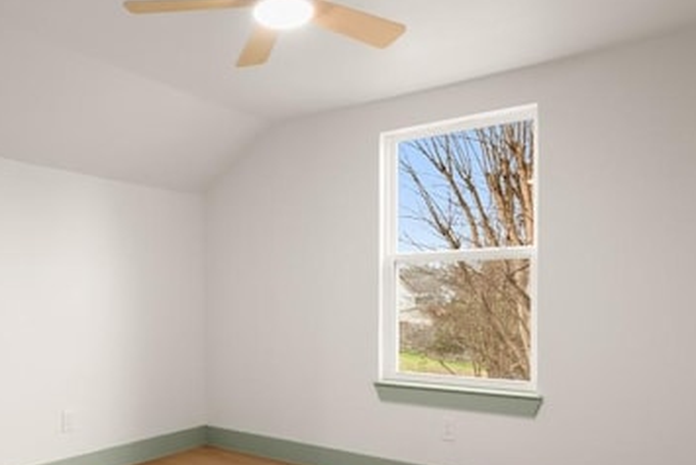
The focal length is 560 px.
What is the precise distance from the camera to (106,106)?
3155mm

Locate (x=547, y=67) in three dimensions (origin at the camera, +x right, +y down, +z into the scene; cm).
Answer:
(102, -85, 324)

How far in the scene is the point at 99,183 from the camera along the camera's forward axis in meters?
3.66

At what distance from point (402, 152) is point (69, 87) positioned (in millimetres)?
2029

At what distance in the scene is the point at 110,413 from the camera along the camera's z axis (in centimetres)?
356

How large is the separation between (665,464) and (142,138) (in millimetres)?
3365

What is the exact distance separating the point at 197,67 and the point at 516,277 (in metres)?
2.14

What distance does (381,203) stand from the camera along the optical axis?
367cm

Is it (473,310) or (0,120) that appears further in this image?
(473,310)

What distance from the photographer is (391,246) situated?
3.71 m

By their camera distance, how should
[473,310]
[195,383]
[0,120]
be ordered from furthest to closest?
[195,383] > [473,310] > [0,120]

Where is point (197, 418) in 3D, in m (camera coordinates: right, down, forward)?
(-1.20, 1.47, 4.22)

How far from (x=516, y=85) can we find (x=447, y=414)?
6.19 feet

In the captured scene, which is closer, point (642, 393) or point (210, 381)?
point (642, 393)

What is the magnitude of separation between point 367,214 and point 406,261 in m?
0.39

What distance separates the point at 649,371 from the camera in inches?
113

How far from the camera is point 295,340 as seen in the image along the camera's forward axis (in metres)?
3.91

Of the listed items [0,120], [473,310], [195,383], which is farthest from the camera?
[195,383]

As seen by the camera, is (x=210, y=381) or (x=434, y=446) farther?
(x=210, y=381)

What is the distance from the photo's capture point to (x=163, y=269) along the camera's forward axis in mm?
4069

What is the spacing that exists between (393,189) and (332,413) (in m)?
1.53

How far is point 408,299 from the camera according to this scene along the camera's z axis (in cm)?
366

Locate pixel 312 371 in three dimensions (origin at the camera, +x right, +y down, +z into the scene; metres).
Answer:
(-0.26, 0.97, 3.81)
